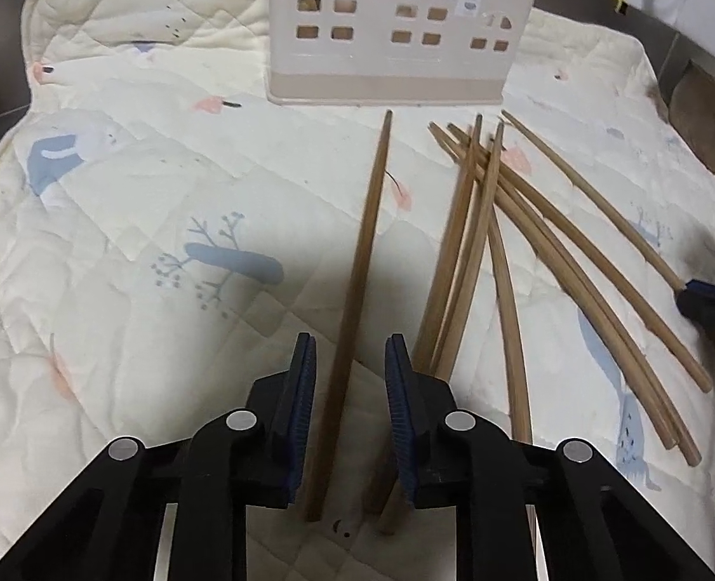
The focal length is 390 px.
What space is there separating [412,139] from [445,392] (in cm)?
18.8

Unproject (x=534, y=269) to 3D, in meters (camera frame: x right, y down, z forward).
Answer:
(0.091, -0.009, 0.186)

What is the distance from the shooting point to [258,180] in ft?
0.648

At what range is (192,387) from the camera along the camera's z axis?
0.134m

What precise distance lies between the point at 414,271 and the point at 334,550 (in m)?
0.122

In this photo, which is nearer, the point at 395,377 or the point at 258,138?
the point at 395,377

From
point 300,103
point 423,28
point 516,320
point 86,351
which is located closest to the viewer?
point 86,351

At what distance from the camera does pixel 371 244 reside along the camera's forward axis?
18.2cm

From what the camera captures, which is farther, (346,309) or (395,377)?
(346,309)

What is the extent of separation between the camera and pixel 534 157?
0.792ft

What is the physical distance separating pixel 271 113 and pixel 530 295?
19.3 centimetres

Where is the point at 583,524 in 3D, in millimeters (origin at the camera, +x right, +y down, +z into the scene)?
(38, 41, 50)

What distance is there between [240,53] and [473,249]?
0.239 metres

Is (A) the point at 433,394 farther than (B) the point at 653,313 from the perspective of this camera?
No

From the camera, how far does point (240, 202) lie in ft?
0.615

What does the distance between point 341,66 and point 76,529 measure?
0.266 meters

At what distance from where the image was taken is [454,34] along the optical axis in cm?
21.8

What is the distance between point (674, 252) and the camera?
0.688ft

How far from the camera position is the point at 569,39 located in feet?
1.114

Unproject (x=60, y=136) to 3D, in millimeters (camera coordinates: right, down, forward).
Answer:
(-194, -94, 185)

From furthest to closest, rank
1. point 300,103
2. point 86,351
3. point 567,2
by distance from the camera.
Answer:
point 567,2, point 300,103, point 86,351

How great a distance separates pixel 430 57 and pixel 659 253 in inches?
8.23

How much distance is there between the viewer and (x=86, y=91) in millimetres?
215
